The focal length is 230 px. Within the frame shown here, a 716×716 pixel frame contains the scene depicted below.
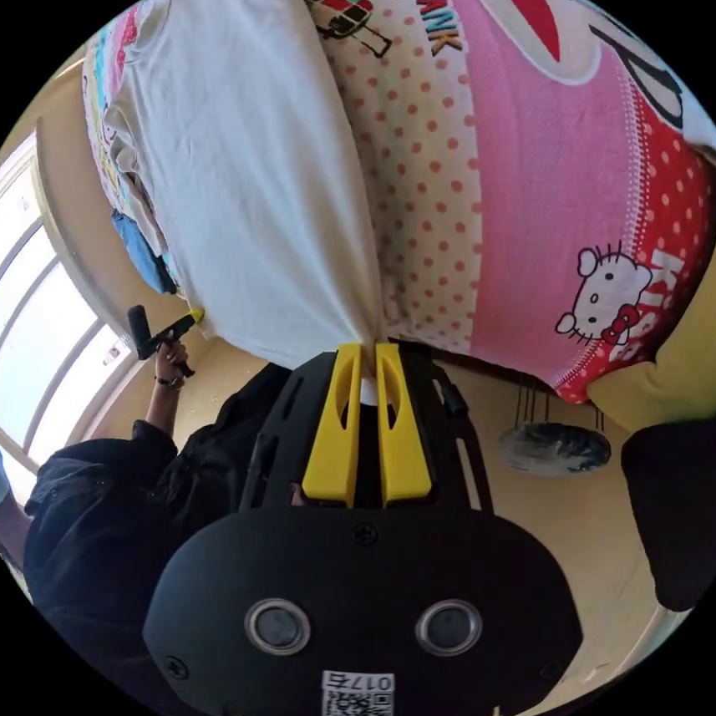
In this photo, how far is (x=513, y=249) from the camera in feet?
0.453

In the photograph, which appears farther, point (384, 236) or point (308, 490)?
point (384, 236)

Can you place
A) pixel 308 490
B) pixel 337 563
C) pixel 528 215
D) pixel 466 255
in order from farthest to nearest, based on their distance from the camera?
pixel 466 255
pixel 528 215
pixel 308 490
pixel 337 563

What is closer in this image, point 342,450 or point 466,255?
point 342,450

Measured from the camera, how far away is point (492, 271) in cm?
15.9

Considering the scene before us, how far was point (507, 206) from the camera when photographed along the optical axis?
0.120m

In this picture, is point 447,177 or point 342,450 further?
point 447,177

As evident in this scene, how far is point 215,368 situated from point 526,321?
5.849ft

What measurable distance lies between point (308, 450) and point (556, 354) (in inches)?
9.13

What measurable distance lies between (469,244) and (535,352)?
12.3 cm

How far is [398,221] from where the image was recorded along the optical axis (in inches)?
6.88

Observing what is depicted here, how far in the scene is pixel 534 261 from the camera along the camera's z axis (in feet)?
0.438

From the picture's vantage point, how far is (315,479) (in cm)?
6.3

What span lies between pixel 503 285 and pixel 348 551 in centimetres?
19.7

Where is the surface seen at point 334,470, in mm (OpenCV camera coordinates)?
(-7, 33, 65)

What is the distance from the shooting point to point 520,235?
0.420 feet

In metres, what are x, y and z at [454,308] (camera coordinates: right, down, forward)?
(0.089, -0.046, 0.202)

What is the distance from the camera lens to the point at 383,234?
19.0 centimetres

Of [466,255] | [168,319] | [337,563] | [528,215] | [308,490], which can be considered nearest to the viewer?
[337,563]

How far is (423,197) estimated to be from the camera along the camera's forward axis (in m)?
0.150

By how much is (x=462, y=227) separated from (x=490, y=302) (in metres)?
0.067

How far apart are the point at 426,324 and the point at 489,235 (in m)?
0.110

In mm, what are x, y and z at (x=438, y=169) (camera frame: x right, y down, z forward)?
(57, -135, 128)
